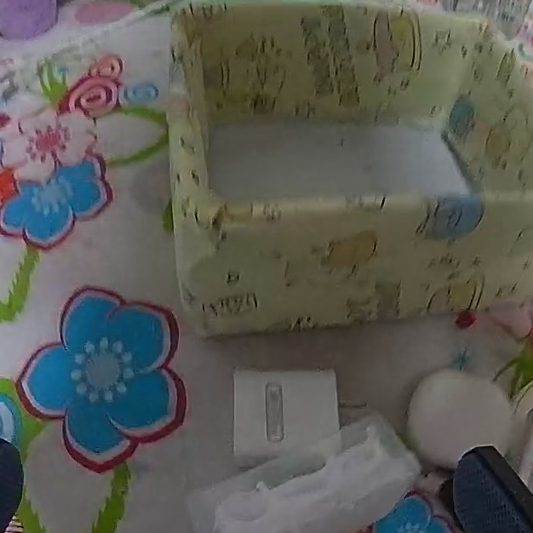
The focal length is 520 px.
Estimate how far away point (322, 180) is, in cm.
30.6
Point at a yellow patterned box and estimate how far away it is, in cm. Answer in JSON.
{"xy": [282, 260], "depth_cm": 19.7}
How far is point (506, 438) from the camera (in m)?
0.22
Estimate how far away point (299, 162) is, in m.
0.31
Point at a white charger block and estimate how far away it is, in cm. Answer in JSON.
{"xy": [282, 410], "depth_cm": 21.8}
